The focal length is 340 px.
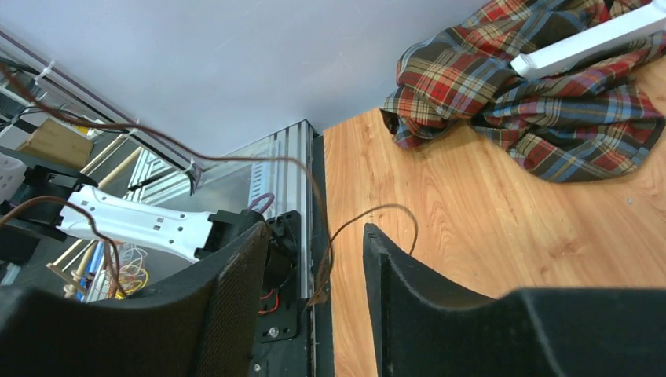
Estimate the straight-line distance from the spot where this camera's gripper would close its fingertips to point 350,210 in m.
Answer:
0.374

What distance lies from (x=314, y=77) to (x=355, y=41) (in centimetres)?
9.8

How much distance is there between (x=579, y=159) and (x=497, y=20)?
0.221m

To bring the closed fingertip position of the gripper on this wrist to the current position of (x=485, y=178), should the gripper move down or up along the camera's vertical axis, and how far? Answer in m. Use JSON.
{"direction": "up", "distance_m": 0.030}

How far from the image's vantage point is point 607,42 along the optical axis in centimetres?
40.0

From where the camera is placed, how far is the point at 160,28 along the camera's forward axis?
20.51 inches

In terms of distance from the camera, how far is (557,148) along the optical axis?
384 millimetres

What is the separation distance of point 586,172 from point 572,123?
2.20 inches

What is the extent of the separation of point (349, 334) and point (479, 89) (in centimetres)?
34.4

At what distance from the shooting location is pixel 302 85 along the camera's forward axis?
621 mm

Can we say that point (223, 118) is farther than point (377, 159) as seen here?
Yes

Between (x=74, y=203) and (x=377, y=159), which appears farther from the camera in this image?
(x=377, y=159)

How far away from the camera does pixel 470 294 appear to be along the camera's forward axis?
75 millimetres

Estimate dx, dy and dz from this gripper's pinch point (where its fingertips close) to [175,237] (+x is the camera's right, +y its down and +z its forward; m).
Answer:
(-0.181, 0.042, 0.260)

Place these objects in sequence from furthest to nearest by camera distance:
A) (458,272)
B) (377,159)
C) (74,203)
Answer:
1. (377,159)
2. (74,203)
3. (458,272)

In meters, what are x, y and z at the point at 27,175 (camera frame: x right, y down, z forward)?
(-0.384, -0.014, 0.424)

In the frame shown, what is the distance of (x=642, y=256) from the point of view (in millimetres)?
321

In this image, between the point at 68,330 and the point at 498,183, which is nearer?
the point at 68,330

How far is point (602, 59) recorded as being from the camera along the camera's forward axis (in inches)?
15.81

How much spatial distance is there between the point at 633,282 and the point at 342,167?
1.281 ft

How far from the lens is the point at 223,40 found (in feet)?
1.777

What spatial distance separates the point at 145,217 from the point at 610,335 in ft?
1.524

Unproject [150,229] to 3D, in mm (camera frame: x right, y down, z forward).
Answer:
(-220, 53, 412)

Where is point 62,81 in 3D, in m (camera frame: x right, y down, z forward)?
(-0.452, -0.178, 0.566)

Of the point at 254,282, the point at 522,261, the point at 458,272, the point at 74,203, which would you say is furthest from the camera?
the point at 74,203

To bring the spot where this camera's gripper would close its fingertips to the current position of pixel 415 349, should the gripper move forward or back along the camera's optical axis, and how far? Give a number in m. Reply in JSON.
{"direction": "back", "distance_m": 0.087}

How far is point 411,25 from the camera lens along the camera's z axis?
532 mm
